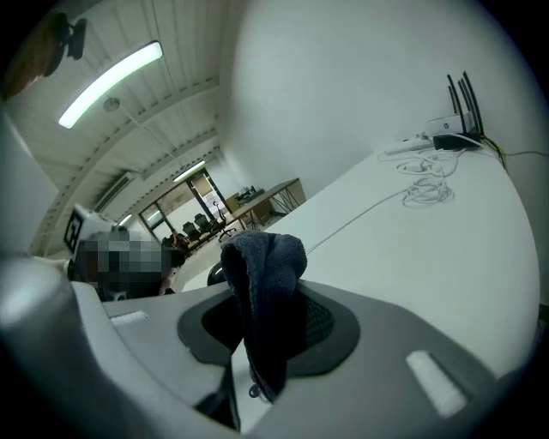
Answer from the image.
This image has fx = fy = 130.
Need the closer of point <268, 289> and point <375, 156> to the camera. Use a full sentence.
Between point <375, 156> and point <268, 289>, the nearer to the camera turns out to be point <268, 289>.

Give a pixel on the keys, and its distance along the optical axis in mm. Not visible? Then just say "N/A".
N/A

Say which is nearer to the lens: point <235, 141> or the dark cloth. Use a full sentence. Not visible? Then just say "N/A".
In this photo, of point <235, 141> and the dark cloth, the one closer to the camera is the dark cloth.

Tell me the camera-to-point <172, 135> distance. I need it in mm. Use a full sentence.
In camera coordinates, point <172, 135> has a depth of 1995 millimetres.

